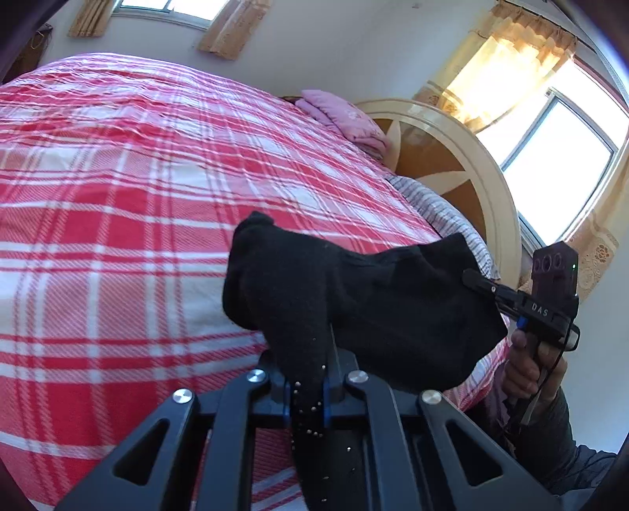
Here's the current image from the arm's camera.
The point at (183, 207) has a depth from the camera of 0.6 ft.
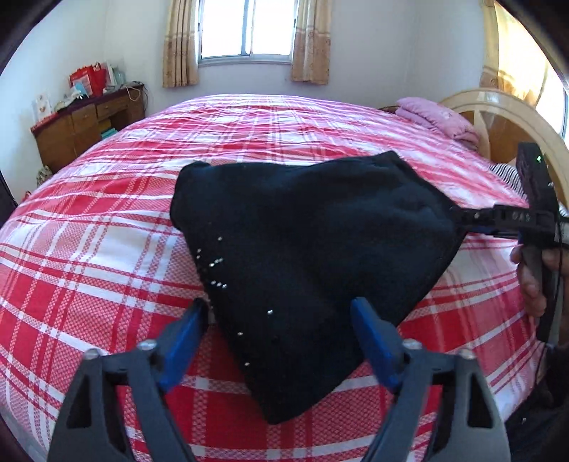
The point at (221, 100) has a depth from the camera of 2.8 ft.
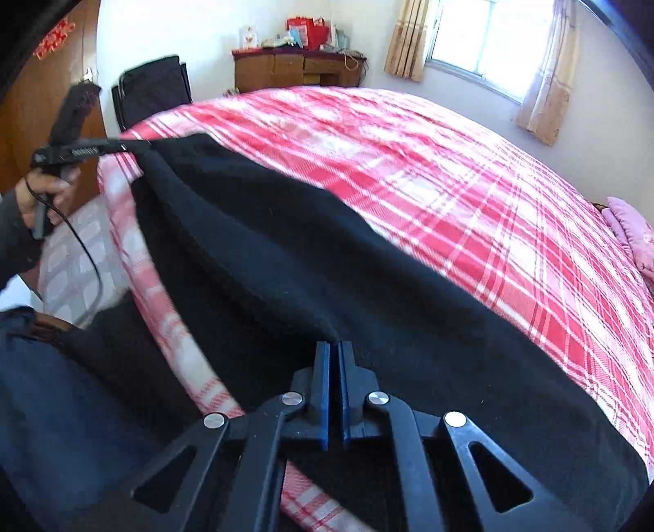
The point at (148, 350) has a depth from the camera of 0.6 ft.
